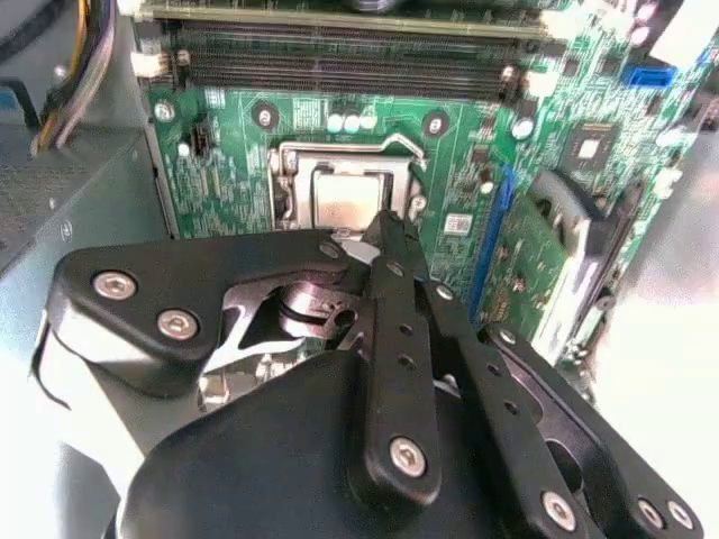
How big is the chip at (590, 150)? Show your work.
Real size ≈ 2.3 cm
Edge pixels: (590, 122), (590, 171)
Size in pixels = 171 − 122 = 49 px
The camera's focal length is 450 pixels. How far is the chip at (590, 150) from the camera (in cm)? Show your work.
Distance from the camera = focal length × real size / size in pixels = 450 × 2.3 / 49 = 21.1 cm
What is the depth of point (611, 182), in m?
0.214
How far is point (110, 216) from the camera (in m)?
0.182
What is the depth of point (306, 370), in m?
0.082
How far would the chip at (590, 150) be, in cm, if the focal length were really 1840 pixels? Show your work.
Distance from the camera = focal length × real size / size in pixels = 1840 × 2.3 / 49 = 86.4 cm
